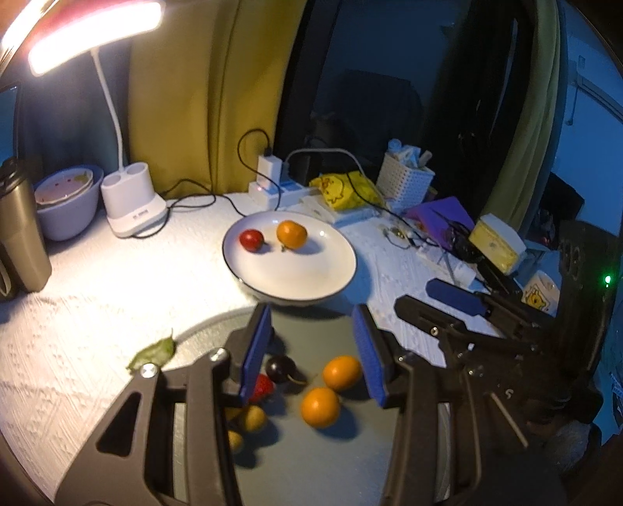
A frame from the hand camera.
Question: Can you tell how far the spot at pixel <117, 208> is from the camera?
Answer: ~11.0 inches.

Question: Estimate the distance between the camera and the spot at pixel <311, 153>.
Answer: ~16.9 inches.

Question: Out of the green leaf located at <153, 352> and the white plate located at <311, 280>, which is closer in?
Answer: The green leaf.

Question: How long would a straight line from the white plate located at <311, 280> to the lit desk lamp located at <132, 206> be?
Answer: ~12.1 inches.

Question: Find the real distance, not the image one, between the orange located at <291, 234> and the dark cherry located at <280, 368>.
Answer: ~7.1 inches.

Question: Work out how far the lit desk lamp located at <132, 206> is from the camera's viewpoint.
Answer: ~11.9 inches.

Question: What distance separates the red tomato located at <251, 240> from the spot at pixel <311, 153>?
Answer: ~8.9 inches.

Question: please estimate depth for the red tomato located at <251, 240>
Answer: ~12.2 inches.

